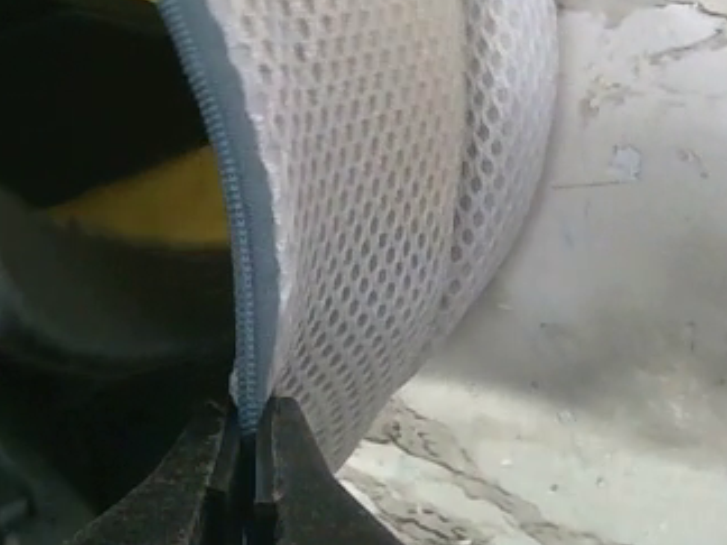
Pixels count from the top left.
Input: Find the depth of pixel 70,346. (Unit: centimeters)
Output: 9.8
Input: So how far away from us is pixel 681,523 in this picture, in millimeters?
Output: 215
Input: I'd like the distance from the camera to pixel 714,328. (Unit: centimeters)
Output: 20.6
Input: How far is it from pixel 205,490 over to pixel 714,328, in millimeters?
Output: 138
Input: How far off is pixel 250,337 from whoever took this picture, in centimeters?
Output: 12.7
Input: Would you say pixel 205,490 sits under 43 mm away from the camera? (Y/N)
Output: N
